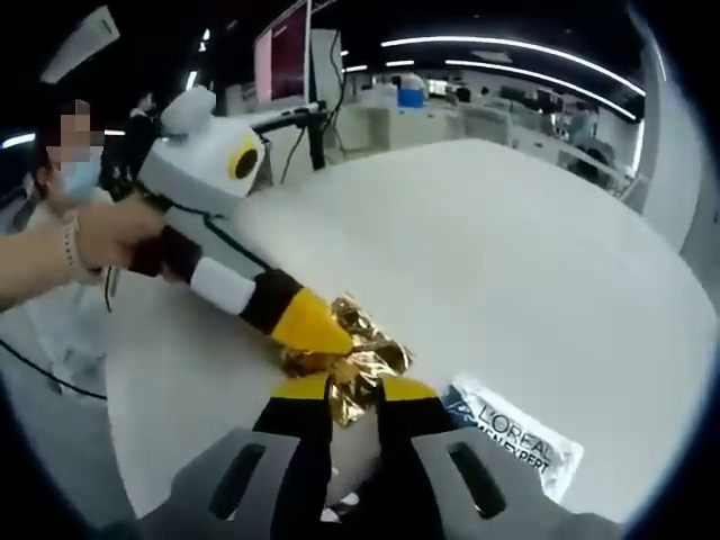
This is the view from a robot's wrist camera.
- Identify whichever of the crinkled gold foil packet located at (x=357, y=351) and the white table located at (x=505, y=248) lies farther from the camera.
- The white table
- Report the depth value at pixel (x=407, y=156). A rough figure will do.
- 491 millimetres
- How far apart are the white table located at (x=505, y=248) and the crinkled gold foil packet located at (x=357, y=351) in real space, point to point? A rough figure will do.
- 198 millimetres
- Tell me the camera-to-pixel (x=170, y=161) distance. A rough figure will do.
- 91 millimetres
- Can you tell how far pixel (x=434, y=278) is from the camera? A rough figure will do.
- 197 millimetres
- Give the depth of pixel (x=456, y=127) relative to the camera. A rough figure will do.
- 1788 millimetres
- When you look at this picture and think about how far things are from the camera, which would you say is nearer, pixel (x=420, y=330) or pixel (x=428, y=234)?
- Pixel (x=420, y=330)
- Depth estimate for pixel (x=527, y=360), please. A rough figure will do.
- 127 millimetres
